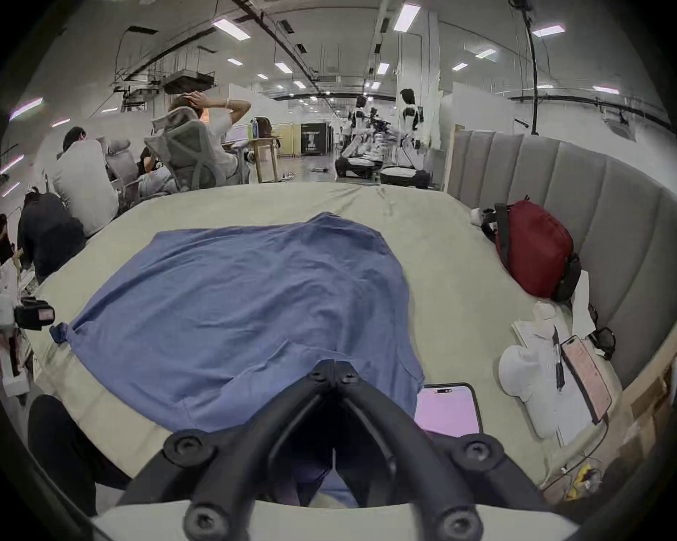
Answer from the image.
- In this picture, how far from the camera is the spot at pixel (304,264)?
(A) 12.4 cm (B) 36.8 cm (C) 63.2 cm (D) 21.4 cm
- (B) 36.8 cm
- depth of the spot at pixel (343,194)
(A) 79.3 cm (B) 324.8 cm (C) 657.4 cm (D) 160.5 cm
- (A) 79.3 cm
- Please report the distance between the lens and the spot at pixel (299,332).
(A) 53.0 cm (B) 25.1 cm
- (B) 25.1 cm
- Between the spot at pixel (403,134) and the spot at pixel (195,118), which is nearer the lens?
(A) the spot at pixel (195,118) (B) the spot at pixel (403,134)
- (A) the spot at pixel (195,118)
